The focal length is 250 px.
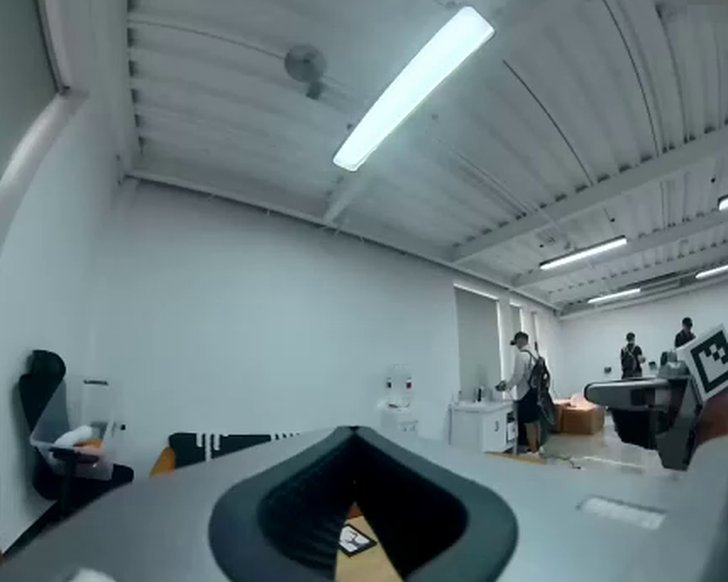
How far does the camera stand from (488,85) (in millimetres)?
1373

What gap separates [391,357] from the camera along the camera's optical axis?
2.861m

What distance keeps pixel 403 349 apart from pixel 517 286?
308.4 centimetres

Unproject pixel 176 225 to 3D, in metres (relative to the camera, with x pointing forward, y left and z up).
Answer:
(1.949, 1.670, 0.604)

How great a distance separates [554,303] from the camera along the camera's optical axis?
5456 mm

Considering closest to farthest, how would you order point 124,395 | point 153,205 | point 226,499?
point 226,499 → point 124,395 → point 153,205

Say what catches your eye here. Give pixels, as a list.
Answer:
- table (366, 565)

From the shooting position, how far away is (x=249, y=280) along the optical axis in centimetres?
221.1

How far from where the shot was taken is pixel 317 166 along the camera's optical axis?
2.162 m

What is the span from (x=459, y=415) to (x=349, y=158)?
10.500ft

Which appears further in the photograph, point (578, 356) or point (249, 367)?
point (578, 356)

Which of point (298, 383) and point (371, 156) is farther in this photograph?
point (298, 383)

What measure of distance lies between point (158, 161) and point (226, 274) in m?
1.257

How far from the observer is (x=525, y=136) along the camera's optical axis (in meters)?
1.725

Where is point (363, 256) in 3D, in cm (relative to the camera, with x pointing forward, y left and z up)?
(302.2, 0.9, 41.4)

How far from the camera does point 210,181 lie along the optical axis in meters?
2.032

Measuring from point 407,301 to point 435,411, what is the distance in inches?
57.87

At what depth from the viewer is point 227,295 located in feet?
6.773
